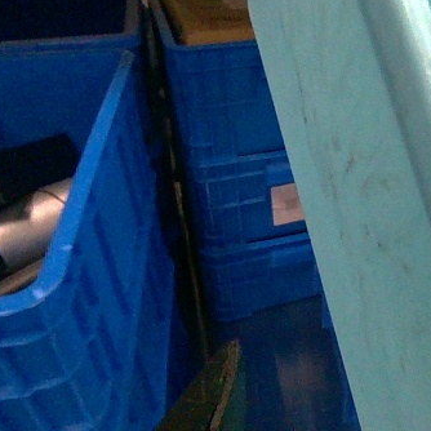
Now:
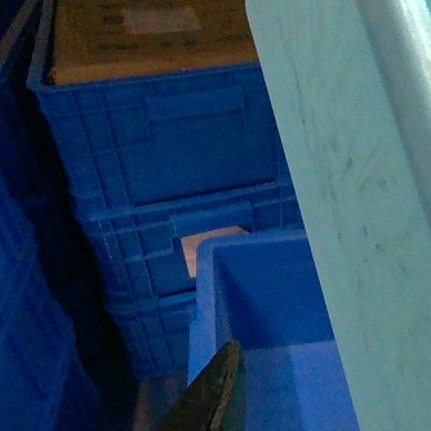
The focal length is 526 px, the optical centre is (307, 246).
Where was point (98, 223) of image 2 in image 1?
[204, 170]
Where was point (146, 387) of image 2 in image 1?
[224, 330]
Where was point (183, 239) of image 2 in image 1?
[274, 188]
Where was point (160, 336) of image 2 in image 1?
[243, 280]
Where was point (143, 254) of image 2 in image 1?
[239, 201]
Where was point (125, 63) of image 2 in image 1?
[240, 30]
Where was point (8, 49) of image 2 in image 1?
[133, 17]
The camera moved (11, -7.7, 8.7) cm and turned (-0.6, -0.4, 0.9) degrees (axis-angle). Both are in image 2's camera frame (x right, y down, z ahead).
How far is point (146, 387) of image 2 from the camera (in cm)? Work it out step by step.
Match in image 1: (224, 330)
Lens distortion: small
With the camera's turn undone = (224, 330) rotated by (0.6, 0.4, -0.9) degrees = (229, 326)
Shift in x = 229 - 146 = 83 px
Pixels from centre = 229 - 307 = -78 px
Depth = (focal length * move right - pixels from centre * move ahead) / shift = (526 * 11 - (-78) * 8.7) / 83 = (5786 - (-678.6)) / 83 = 6464.6 / 83 = 77.9 cm
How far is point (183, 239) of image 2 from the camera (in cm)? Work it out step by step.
Match in image 1: (274, 188)
Lens distortion: small
With the camera's turn undone = (274, 188) rotated by (0.6, 0.4, -0.9) degrees = (277, 183)
Shift in x = 277 - 183 = 94 px
Pixels from centre = 277 - 307 = -30 px
Depth = (focal length * move right - pixels from centre * move ahead) / shift = (526 * 11 - (-30) * 8.7) / 94 = (5786 - (-261)) / 94 = 6047 / 94 = 64.3 cm
